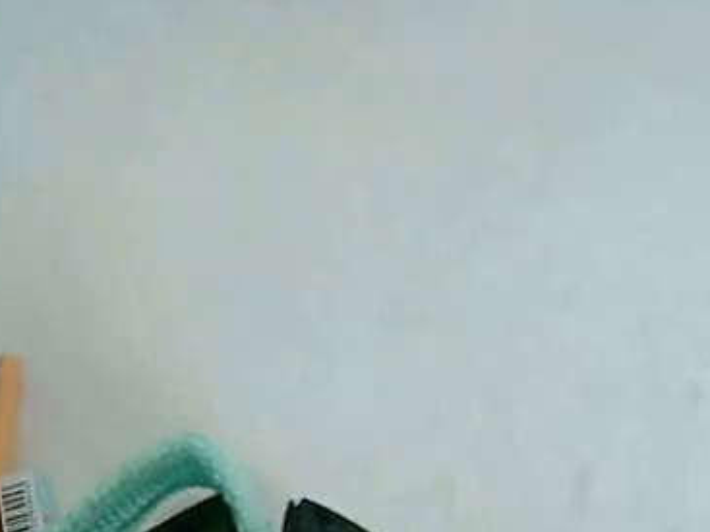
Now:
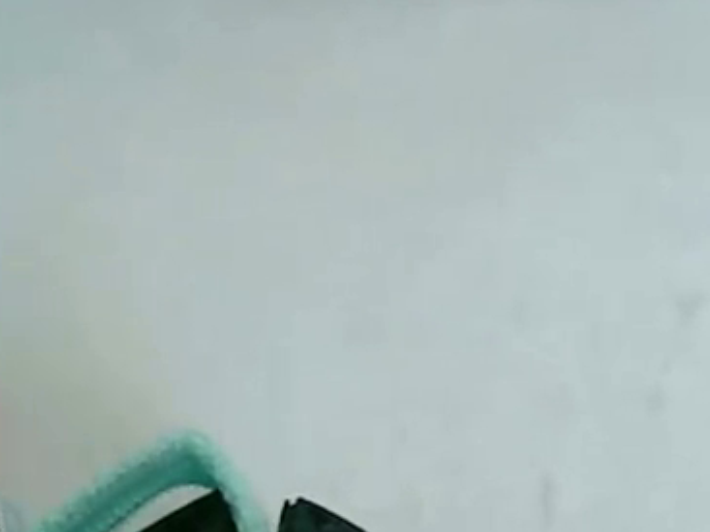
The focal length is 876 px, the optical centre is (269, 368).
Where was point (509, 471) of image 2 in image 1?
[544, 460]
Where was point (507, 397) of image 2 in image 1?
[544, 386]
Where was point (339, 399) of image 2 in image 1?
[374, 382]
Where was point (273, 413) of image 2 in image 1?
[308, 393]
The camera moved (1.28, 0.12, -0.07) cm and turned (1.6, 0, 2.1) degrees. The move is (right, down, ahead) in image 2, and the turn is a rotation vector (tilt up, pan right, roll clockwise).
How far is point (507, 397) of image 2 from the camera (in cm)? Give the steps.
Match in image 1: (544, 386)
Lens distortion: small
With the camera's turn undone = (544, 386) rotated by (-1.6, 0, -2.1) degrees = (545, 400)
Parallax in x = 545 - 507 = 38 px
Pixels from centre = 545 - 269 = 276 px
Depth = (focal length * move right - pixels from centre * move ahead) / parallax = (876 * 1.28 - 276 * (-0.07)) / 38 = (1121.28 - (-19.32)) / 38 = 1140.6 / 38 = 30.0 cm
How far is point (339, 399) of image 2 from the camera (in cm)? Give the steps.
Match in image 1: (374, 382)
Lens distortion: small
With the camera's turn undone = (374, 382) rotated by (-1.6, 0, -2.1) degrees = (375, 403)
Parallax in x = 375 - 339 = 36 px
Pixels from centre = 375 - 269 = 106 px
Depth = (focal length * move right - pixels from centre * move ahead) / parallax = (876 * 1.28 - 106 * (-0.07)) / 36 = (1121.28 - (-7.42)) / 36 = 1128.7 / 36 = 31.4 cm
